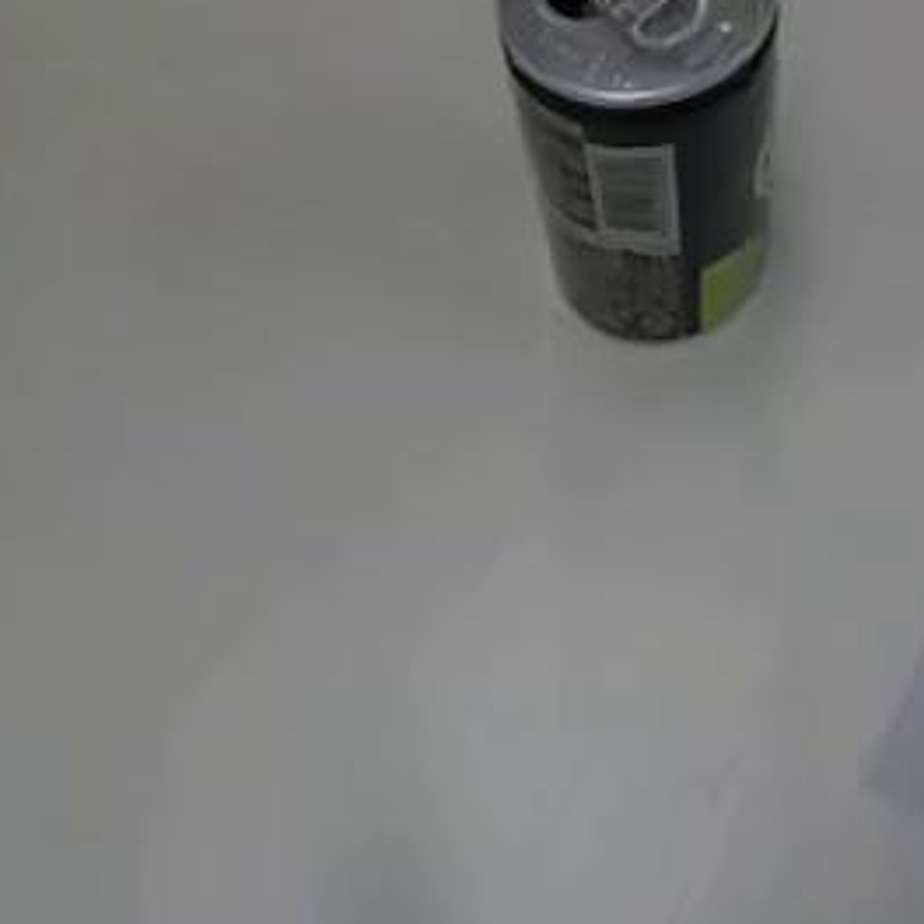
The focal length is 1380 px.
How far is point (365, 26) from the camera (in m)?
0.386
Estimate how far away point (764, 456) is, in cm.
30.9
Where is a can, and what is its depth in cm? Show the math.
Location: (642, 113)
Endpoints: (516, 110), (771, 110)
Apparent size = 771 − 516 = 255 px
Physical size ≈ 4.8 cm
Depth = focal length × physical size ÷ apparent size = 1380 × 4.8 ÷ 255 = 26.0 cm
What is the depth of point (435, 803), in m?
0.287
